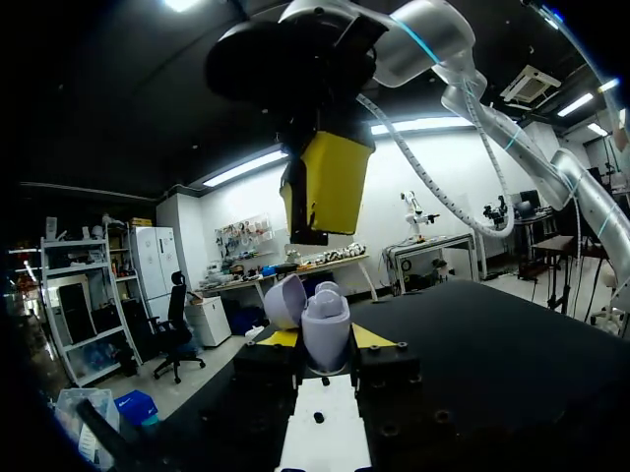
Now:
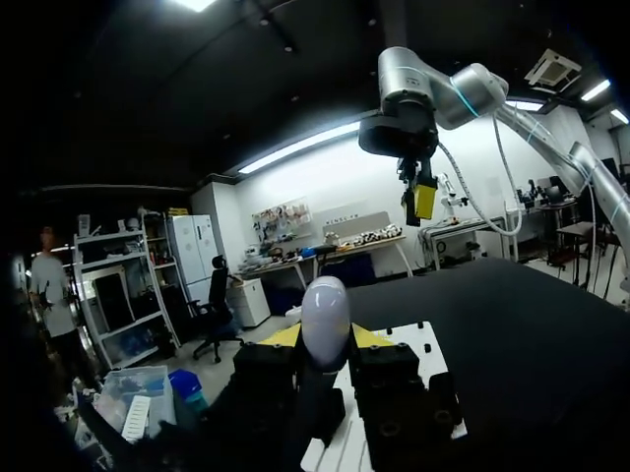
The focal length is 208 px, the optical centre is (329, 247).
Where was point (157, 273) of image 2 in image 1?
[119, 286]
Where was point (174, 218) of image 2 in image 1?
[138, 229]
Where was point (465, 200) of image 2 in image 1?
[431, 217]
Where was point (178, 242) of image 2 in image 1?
[140, 254]
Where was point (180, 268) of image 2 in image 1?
[141, 282]
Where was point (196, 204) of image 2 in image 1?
[160, 215]
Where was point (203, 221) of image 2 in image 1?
[165, 234]
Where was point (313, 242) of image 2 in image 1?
[274, 260]
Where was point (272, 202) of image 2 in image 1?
[235, 217]
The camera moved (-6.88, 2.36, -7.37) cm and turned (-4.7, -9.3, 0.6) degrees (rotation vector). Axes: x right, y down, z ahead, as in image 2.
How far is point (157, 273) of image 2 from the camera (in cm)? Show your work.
Same point in image 1: (119, 286)
Lens distortion: too large to triangulate
Estimated depth ≈ 226.4 cm
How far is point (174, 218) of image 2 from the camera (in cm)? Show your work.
Same point in image 1: (138, 229)
Lens distortion: too large to triangulate
Estimated depth ≈ 252.8 cm
